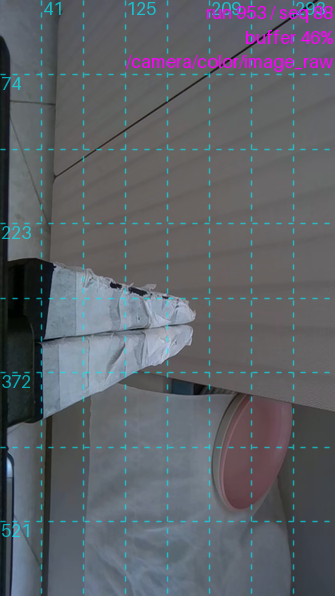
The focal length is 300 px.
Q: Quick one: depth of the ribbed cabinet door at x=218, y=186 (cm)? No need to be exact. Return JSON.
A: {"value_cm": 36}
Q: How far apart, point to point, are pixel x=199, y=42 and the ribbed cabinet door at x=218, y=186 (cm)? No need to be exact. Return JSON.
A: {"value_cm": 20}
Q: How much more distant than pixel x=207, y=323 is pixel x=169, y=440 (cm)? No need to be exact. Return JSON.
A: {"value_cm": 7}
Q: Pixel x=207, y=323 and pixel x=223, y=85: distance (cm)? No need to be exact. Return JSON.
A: {"value_cm": 29}
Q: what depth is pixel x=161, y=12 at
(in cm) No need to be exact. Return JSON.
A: {"value_cm": 45}
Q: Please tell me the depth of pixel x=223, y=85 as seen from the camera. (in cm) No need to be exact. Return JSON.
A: {"value_cm": 36}
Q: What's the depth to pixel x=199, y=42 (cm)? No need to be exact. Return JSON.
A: {"value_cm": 39}
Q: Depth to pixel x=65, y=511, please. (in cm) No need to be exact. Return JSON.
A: {"value_cm": 61}
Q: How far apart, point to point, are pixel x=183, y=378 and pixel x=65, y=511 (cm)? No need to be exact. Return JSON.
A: {"value_cm": 46}
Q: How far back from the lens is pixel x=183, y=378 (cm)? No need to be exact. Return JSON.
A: {"value_cm": 39}
